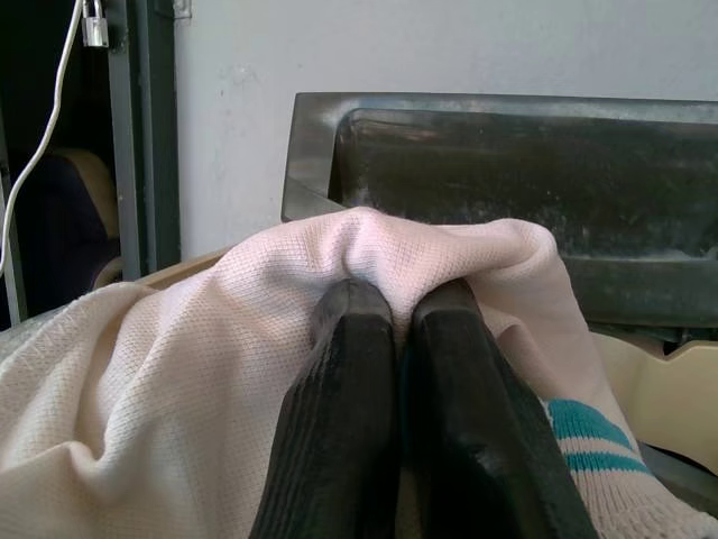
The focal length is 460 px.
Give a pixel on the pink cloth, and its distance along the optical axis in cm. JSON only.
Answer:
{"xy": [167, 394], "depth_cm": 7.9}

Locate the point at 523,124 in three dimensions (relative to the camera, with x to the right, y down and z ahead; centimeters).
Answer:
(13.0, -11.1, 36.1)

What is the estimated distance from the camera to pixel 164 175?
735 mm

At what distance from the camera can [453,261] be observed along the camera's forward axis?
8.3 centimetres

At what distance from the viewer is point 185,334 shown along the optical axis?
8.5 centimetres

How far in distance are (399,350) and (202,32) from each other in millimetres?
741

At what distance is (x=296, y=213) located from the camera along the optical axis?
1.438ft

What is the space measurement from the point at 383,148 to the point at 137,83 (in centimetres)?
48.5

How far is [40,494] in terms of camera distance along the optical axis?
0.07m

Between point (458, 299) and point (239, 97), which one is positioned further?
point (239, 97)

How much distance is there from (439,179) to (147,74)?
52.5cm

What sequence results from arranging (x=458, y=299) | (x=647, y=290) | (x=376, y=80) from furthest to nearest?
1. (x=376, y=80)
2. (x=647, y=290)
3. (x=458, y=299)

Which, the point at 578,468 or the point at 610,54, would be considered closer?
the point at 578,468

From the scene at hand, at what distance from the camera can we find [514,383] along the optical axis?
6.3 centimetres

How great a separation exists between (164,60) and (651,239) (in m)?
0.69

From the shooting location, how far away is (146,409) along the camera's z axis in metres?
0.08

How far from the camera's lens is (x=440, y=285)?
0.271ft

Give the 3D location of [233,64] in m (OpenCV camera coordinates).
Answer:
(-0.185, -0.292, 0.668)

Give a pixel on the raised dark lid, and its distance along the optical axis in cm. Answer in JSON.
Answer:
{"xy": [504, 168], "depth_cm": 37.2}
